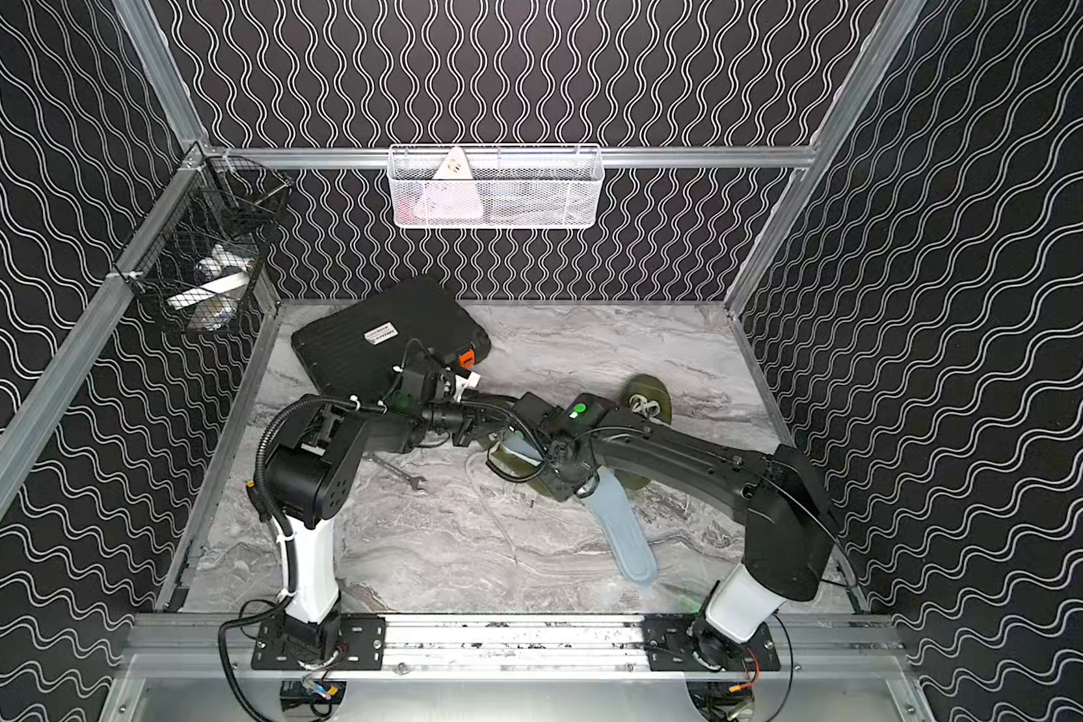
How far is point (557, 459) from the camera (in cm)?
61.7
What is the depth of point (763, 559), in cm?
46.6
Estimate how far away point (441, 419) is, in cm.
85.0
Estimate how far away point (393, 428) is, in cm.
70.5
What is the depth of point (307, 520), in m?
0.536
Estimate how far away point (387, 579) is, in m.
0.828
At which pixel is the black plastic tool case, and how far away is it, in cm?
(361, 348), 105.8 cm
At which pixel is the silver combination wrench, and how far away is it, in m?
(415, 480), 0.931 m
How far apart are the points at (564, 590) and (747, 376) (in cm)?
64.1
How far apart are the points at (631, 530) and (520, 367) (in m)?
0.414
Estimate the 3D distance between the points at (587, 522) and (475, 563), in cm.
21.5
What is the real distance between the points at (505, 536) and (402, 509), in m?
0.195
